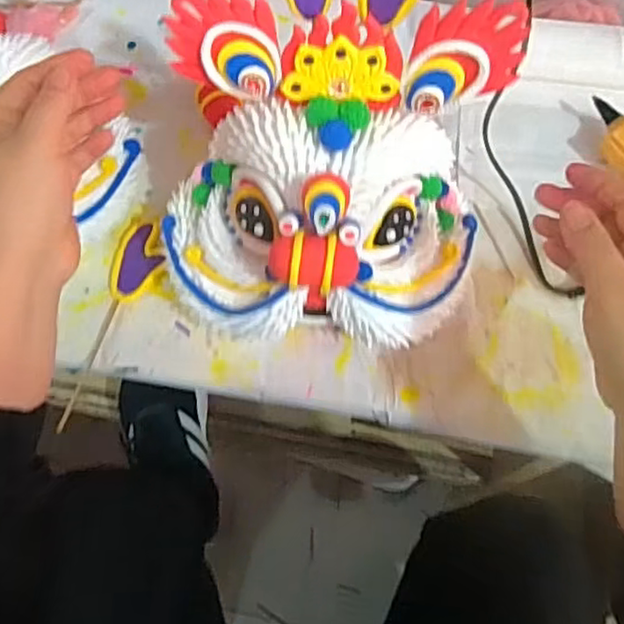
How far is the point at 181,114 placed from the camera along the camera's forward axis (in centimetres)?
62.8

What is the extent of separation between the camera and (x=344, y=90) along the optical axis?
16.47 inches

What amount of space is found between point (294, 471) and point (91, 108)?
741 millimetres

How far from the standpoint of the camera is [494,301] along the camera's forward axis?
0.536 meters

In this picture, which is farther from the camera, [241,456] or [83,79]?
[241,456]

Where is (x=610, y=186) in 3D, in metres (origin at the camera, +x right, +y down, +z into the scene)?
(0.167, -0.071, 0.374)

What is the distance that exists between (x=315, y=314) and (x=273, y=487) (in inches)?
23.69

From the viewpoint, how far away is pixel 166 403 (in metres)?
0.778

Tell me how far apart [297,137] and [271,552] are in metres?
0.733

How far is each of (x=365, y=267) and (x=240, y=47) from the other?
0.159 metres

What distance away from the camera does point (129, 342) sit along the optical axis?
0.512 meters

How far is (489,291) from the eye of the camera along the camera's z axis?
540 millimetres

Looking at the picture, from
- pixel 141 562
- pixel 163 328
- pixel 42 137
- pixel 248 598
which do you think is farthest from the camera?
pixel 248 598

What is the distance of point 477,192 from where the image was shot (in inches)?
22.62

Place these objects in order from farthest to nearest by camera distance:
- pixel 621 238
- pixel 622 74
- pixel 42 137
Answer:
pixel 622 74 > pixel 621 238 > pixel 42 137

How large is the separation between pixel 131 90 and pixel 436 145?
0.303 m

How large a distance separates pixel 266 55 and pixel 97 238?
222 millimetres

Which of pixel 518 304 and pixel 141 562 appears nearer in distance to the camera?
pixel 141 562

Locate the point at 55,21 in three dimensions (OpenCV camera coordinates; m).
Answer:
(-0.255, -0.289, 0.639)

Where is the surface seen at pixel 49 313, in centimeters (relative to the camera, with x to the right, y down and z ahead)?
(-13.9, 0.0, 34.8)

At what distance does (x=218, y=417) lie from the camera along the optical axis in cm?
83.5

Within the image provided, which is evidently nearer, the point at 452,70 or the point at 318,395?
the point at 452,70

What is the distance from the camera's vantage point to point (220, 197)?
18.75 inches
